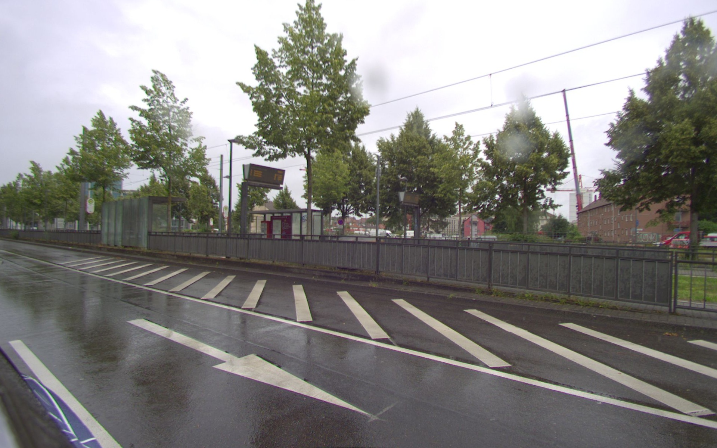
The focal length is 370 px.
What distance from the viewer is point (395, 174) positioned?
3360 cm

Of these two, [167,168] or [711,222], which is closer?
[167,168]

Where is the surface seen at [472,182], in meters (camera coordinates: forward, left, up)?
(20.78, -6.68, 2.18)

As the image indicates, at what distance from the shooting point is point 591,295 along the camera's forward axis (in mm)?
6363

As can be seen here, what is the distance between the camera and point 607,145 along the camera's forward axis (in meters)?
26.4

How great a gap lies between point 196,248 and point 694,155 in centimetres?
2622

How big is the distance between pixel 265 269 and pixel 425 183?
2345 cm

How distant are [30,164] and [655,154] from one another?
5309cm

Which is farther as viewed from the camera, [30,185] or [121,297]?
[30,185]

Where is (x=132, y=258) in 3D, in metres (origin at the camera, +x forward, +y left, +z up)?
(18.05, 10.66, -1.71)

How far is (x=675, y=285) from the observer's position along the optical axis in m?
5.70

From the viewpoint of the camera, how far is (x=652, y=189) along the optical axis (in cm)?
2471

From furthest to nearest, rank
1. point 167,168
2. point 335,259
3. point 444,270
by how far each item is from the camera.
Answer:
point 167,168 → point 335,259 → point 444,270

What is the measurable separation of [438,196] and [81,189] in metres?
27.9

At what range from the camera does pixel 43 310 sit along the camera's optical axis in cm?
691

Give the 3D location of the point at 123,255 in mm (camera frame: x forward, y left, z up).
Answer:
(19767, 12196, -1708)

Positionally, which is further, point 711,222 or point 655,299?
point 711,222

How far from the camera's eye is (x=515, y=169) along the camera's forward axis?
27.8 meters

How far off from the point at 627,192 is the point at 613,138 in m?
3.76

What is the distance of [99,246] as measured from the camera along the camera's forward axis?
77.0 feet

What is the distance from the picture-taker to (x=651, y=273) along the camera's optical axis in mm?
5908

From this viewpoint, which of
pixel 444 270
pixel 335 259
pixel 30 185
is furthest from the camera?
pixel 30 185

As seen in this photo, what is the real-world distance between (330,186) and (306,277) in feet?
52.4
